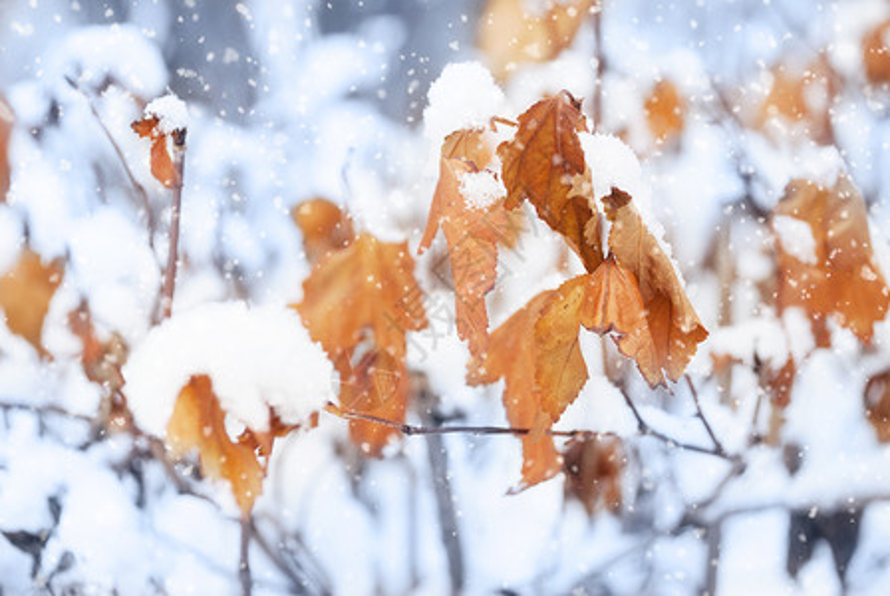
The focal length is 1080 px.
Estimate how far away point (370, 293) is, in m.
0.475
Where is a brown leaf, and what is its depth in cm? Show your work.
Location: (467, 235)
Edges: (459, 132), (477, 352)
Size in pixels = sqrt((477 - 459)^2 + (352 - 132)^2) = 221 px
Actual size ≈ 7.3 cm
Distance from the camera = focal length * actual size / size in pixels = 1080 * 7.3 / 221 = 35.7 cm
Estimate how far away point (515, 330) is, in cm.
48.4
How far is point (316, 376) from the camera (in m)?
0.356
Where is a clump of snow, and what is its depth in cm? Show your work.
Location: (231, 364)
Edges: (124, 368), (330, 364)
Size in pixels = sqrt((330 - 124)^2 + (368 - 364)^2) = 206 px
Actual size ≈ 6.8 cm
Distance from the camera = focal length * actual size / size in pixels = 1080 * 6.8 / 206 = 35.7 cm
